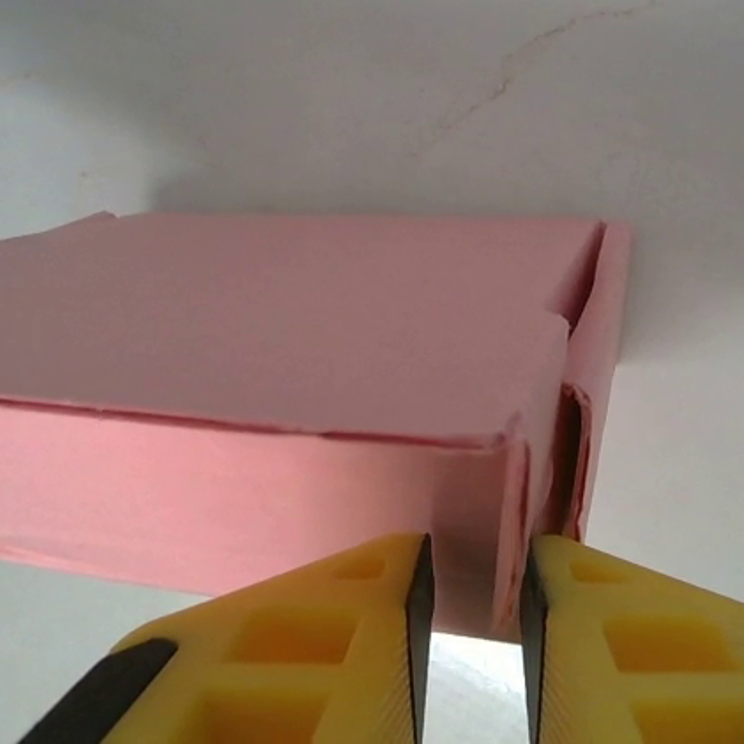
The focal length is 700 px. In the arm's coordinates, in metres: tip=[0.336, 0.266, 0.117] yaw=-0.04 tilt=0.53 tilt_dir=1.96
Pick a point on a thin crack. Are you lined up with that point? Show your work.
Thin crack: pixel (515, 64)
Spot straight below the gripper: (476, 568)
Offset right in the picture: about -0.013 m (measured parallel to the ground, though from here the point appears right of the landing spot)
Offset up in the picture: about 0.106 m
Picture right, in the arm's axes = (cos(yaw), sin(yaw)) = (cos(-0.04), sin(-0.04)) = (0.999, -0.040)
Picture up, in the arm's axes = (-sin(yaw), cos(yaw)) = (0.040, 0.999)
Move = offset right * picture right + offset up * picture up = -0.013 * (0.999, -0.040) + 0.106 * (0.040, 0.999) = (-0.009, 0.106) m
Target = tip + move = (0.336, 0.266) + (-0.009, 0.106) = (0.327, 0.372) m
Distance to move = sqrt((-0.009)^2 + 0.106^2) = 0.106 m
Lined up (within 0.02 m)? 0.106 >= 0.02, so no
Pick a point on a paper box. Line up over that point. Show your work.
Paper box: pixel (200, 403)
Spot straight below the gripper: (476, 568)
Offset right in the picture: about -0.038 m
Offset up in the picture: about 0.022 m
Picture right, in the arm's axes = (cos(yaw), sin(yaw)) = (cos(-0.04), sin(-0.04)) = (0.999, -0.040)
Picture up, in the arm's axes = (-sin(yaw), cos(yaw)) = (0.040, 0.999)
Move = offset right * picture right + offset up * picture up = -0.038 * (0.999, -0.040) + 0.022 * (0.040, 0.999) = (-0.037, 0.023) m
Target = tip + move = (0.336, 0.266) + (-0.037, 0.023) = (0.299, 0.289) m
Distance to move = sqrt((-0.037)^2 + 0.023^2) = 0.044 m
Already lined up (within 0.02 m)? 0.044 >= 0.02, so no
